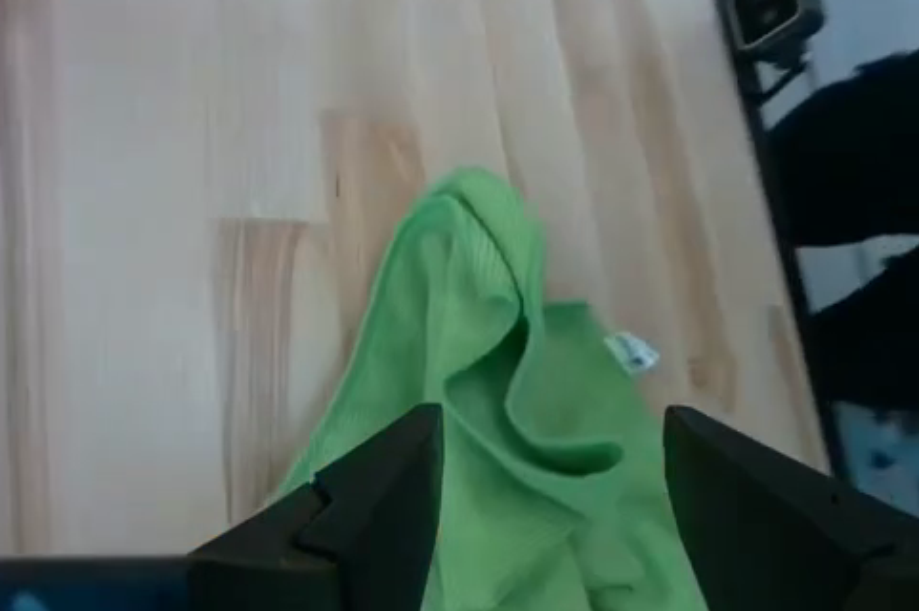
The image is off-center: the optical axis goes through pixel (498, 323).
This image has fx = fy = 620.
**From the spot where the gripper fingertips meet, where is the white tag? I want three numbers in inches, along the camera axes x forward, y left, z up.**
(7.1, -2.1, 0.3)

